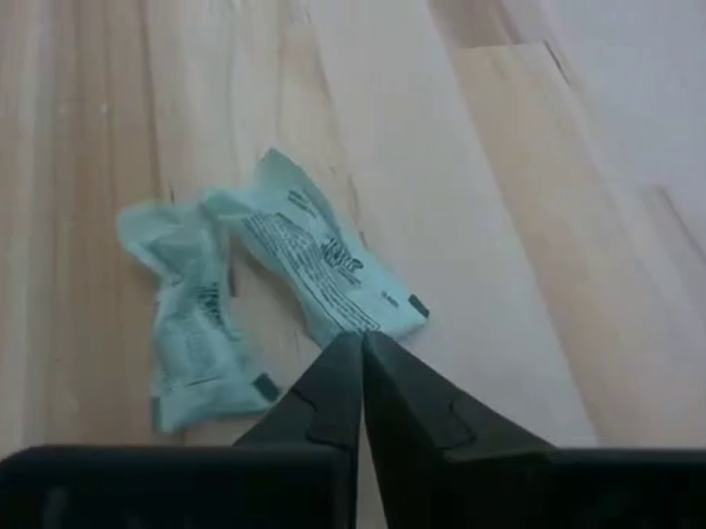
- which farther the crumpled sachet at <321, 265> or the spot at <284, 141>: the spot at <284, 141>
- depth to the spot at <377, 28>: 16.7 centimetres
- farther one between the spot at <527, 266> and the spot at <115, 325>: the spot at <527, 266>
